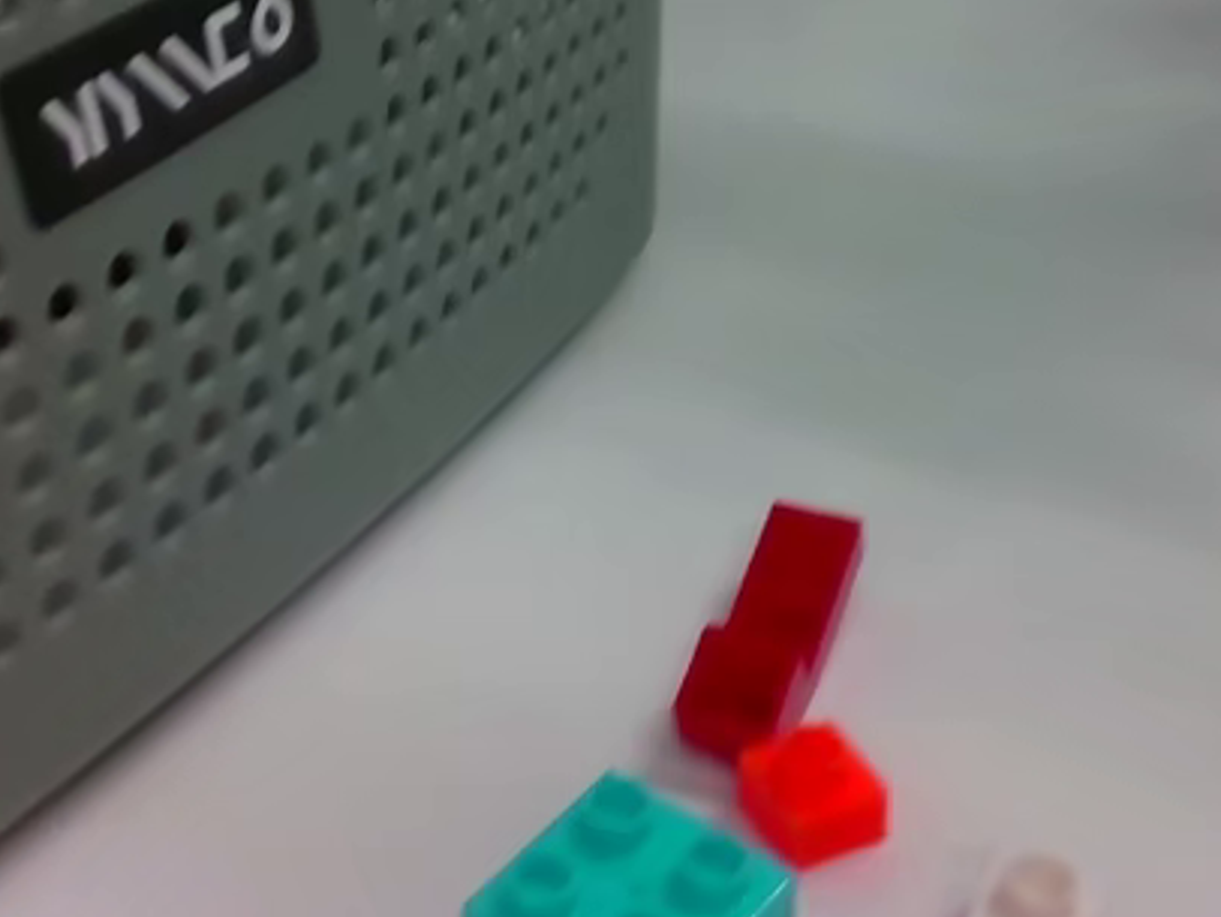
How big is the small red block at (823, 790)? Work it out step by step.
True size ≈ 1.8 cm
Edge pixels: (750, 820), (873, 771)
Size in pixels = √((873 − 750)² + (820 − 771)²) = 132 px
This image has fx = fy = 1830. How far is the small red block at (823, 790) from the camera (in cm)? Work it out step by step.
Distance from the camera = focal length × true size / size in pixels = 1830 × 1.8 / 132 = 25.0 cm
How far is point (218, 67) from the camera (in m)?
0.247
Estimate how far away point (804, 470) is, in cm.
33.7
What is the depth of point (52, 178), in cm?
22.6
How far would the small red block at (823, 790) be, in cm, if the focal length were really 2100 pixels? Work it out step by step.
Distance from the camera = focal length × true size / size in pixels = 2100 × 1.8 / 132 = 28.6 cm
